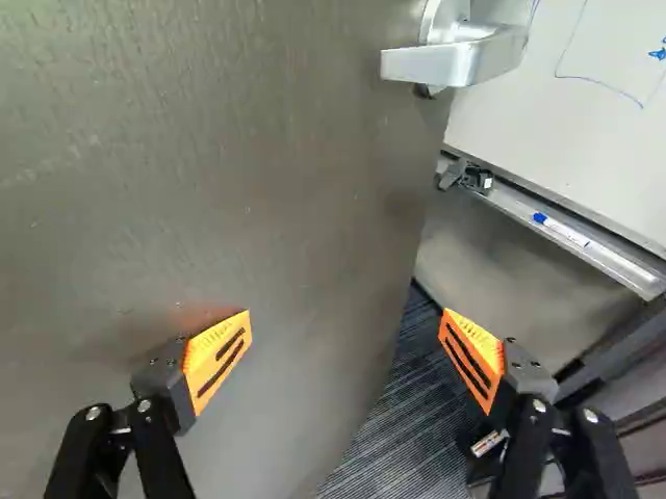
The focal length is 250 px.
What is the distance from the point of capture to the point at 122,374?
0.412ft

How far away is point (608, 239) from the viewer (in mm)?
485

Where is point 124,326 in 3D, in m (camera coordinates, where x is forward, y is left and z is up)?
(0.117, 0.103, -0.032)

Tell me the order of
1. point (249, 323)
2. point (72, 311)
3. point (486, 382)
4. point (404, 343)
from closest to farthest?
point (72, 311)
point (486, 382)
point (249, 323)
point (404, 343)

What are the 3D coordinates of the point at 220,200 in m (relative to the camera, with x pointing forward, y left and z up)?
(0.127, 0.062, 0.030)

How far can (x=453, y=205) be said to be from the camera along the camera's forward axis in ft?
3.29

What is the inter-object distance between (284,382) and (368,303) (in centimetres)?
15.6

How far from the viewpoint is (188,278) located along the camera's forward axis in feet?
0.43

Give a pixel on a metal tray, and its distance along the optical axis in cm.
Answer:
(624, 268), 45.1 cm

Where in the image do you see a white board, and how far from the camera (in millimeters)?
(614,125), 428 millimeters

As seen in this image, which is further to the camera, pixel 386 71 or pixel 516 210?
pixel 516 210

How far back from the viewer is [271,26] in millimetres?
110

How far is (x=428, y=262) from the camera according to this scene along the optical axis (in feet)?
4.15

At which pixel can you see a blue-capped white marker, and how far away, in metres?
[562,230], 0.534 metres

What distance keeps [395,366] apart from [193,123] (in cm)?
107.7

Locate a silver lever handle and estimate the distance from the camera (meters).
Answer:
(447, 62), 0.142 meters

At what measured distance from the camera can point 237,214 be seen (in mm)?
138

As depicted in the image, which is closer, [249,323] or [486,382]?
[486,382]

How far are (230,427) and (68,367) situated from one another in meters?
0.16

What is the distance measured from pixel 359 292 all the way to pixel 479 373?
0.20 meters

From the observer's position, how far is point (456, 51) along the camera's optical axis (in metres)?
0.14
